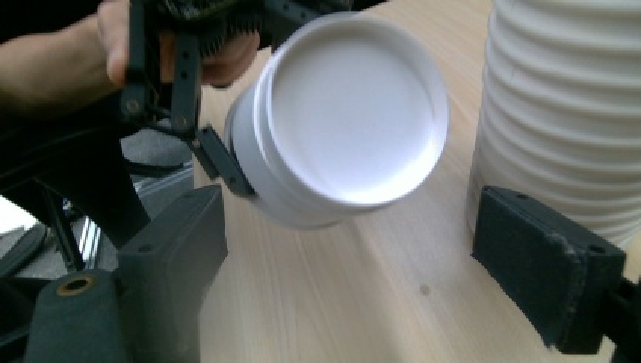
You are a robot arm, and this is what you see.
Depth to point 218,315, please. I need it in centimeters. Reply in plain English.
Relative to the camera, point 218,315 sits at a depth of 22.7 cm.
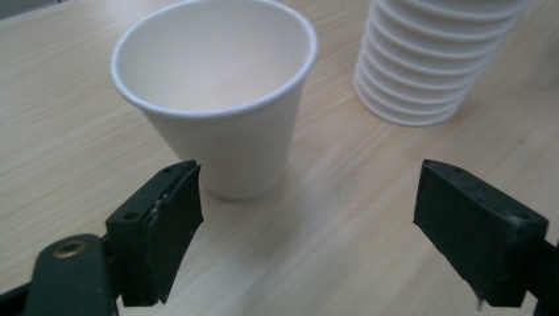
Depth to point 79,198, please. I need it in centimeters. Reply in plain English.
Relative to the camera, point 79,198 sits at a depth of 18.7 cm.
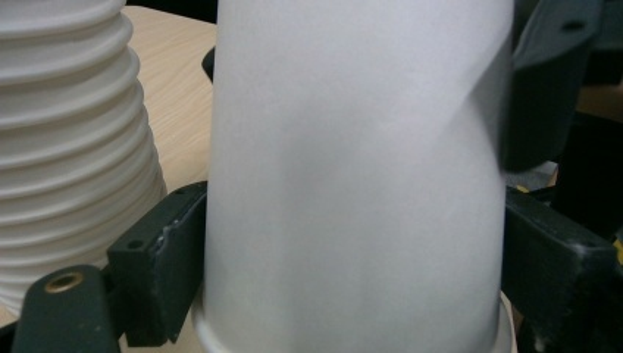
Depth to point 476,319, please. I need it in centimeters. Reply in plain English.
Relative to the camera, point 476,319 sits at a depth of 6.8 cm.
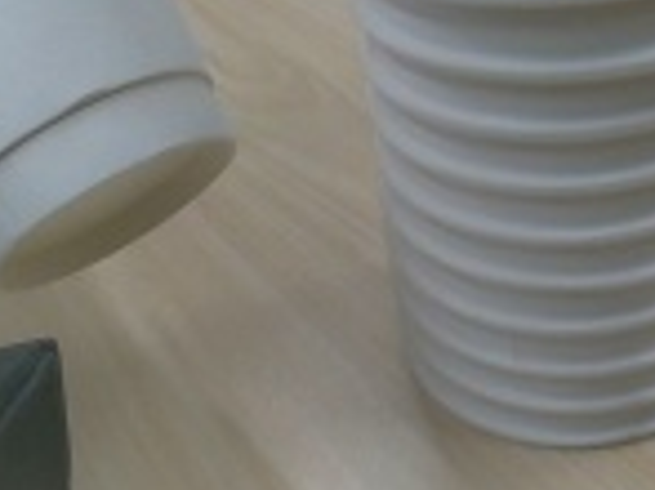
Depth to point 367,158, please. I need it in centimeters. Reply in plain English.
Relative to the camera, point 367,158 sits at a depth of 33.4 cm.
